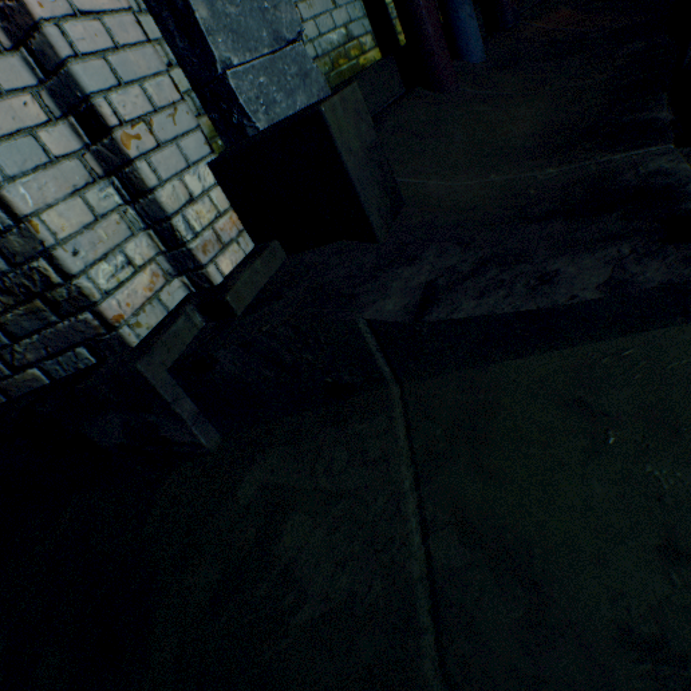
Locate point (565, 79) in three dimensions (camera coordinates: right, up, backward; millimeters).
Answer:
(1281, 1553, -2456)

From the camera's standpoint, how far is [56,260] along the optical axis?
45.4 inches

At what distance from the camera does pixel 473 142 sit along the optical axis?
209 cm

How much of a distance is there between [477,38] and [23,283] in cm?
315

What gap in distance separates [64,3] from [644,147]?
185cm

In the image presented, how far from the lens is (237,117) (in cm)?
159

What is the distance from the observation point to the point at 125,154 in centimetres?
121

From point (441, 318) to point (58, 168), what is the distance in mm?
1152

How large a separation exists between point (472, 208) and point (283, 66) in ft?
3.35

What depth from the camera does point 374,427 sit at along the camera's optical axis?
1.19 metres

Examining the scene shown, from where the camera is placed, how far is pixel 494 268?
1.21 metres

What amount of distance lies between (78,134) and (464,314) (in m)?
1.23

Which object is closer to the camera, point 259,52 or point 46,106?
point 46,106

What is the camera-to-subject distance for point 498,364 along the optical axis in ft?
3.75

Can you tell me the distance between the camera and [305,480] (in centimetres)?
117

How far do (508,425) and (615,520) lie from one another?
10.7 inches

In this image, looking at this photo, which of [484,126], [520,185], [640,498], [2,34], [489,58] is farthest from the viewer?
[489,58]

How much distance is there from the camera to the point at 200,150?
4.73ft

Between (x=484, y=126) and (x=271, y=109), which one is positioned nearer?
(x=271, y=109)

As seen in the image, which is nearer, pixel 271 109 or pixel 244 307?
pixel 244 307

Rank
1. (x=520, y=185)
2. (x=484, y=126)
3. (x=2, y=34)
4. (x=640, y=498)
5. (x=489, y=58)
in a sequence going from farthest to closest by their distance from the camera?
(x=489, y=58) > (x=484, y=126) > (x=520, y=185) > (x=2, y=34) > (x=640, y=498)

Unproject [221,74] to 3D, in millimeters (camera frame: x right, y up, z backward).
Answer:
(-459, 1006, -1511)

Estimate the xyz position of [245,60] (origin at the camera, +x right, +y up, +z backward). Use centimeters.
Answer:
(-38, 109, -157)
